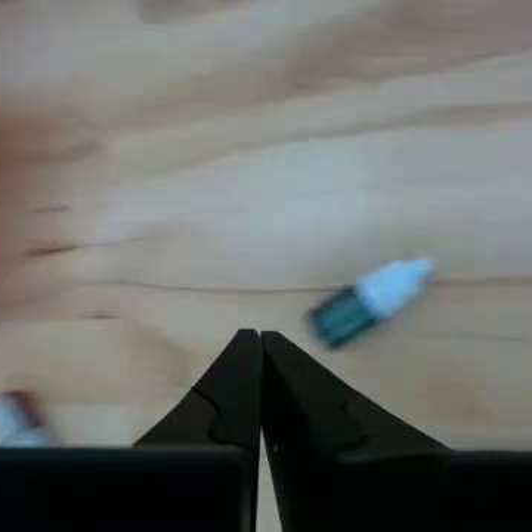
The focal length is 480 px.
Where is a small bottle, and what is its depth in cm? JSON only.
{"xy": [367, 302], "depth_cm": 17.4}
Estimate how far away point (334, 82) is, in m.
0.192
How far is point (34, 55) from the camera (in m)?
0.250
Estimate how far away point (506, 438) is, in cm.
17.4
